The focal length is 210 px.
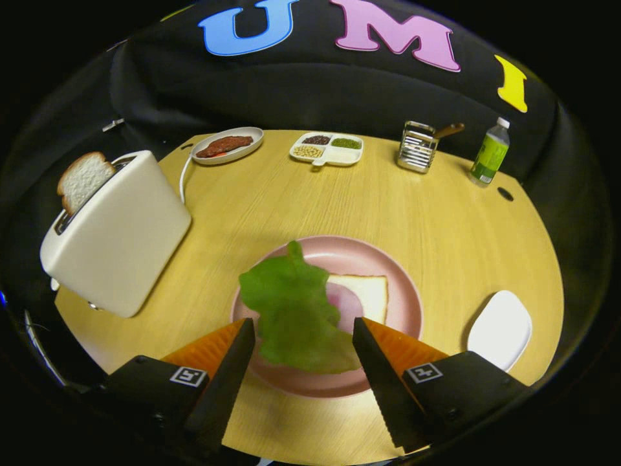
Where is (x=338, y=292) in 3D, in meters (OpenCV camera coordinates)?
(0.029, 0.069, 0.206)

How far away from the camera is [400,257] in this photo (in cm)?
27.1

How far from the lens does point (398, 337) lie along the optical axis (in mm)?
107

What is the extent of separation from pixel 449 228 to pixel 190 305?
1.353 ft

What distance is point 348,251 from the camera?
25.6cm

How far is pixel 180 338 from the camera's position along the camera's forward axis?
0.194m

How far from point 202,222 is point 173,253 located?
80mm

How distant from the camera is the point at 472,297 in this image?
0.720 ft

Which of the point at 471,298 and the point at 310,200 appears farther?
the point at 310,200

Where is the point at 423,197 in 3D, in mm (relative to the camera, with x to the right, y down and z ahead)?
(213, -79, 356)

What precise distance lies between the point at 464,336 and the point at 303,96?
2.375 ft

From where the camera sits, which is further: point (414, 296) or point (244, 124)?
point (244, 124)

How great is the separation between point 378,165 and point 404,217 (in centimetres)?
17.6

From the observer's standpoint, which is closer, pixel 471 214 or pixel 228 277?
pixel 228 277

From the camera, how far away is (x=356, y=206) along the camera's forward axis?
340 mm

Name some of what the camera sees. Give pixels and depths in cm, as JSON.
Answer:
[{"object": "wooden table", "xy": [286, 200], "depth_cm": 35.3}, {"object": "toaster", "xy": [123, 229], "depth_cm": 17.5}, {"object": "pink plate", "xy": [403, 285], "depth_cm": 22.2}]

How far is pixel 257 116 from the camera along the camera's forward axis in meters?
0.579

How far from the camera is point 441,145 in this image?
534 millimetres
